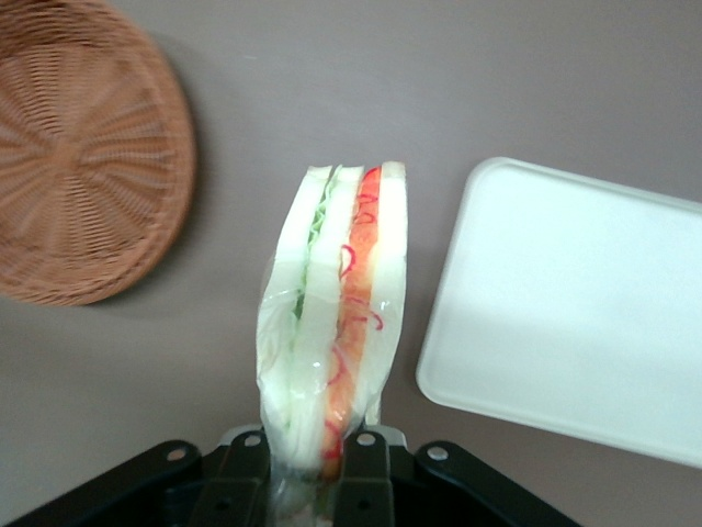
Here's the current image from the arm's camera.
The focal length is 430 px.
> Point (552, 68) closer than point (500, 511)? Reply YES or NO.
NO
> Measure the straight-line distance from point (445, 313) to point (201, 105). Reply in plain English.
Roughly 33.0cm in a straight line.
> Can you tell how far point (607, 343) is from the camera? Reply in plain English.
Estimated at 45.0cm.
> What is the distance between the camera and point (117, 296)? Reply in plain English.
46.8cm or so.
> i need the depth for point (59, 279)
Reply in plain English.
Roughly 43.1cm.
